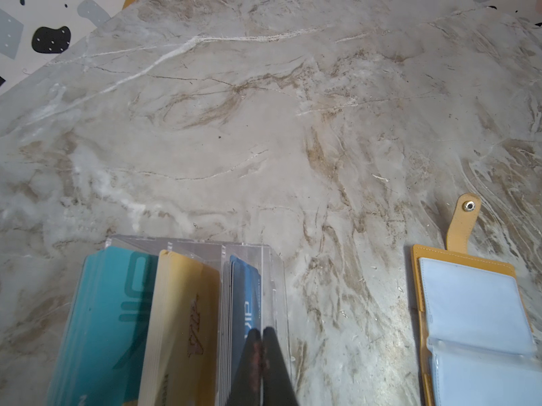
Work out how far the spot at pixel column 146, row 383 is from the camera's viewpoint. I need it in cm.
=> About 10.1 cm.
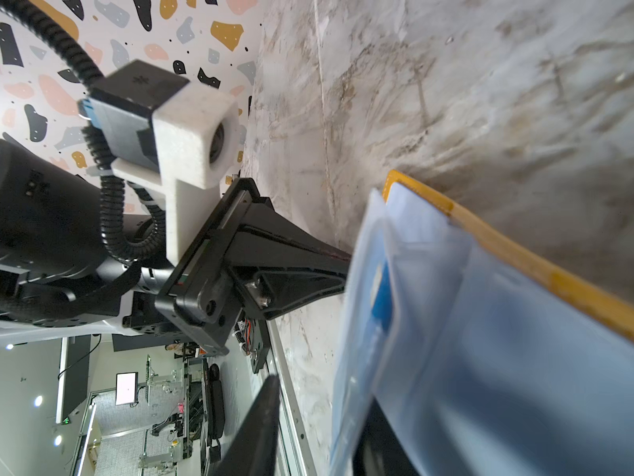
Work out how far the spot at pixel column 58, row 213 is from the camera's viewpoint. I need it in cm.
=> About 14.2 cm.
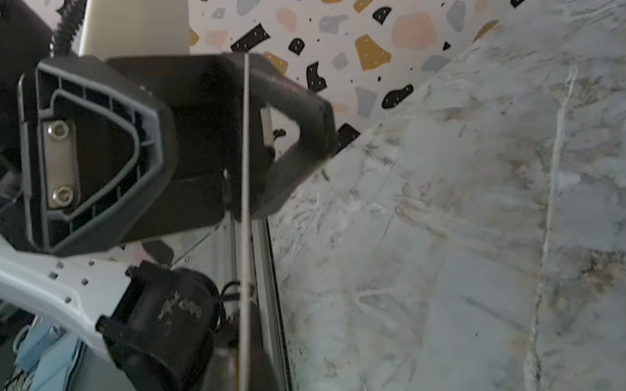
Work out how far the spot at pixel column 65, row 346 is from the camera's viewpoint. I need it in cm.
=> About 79.3 cm.
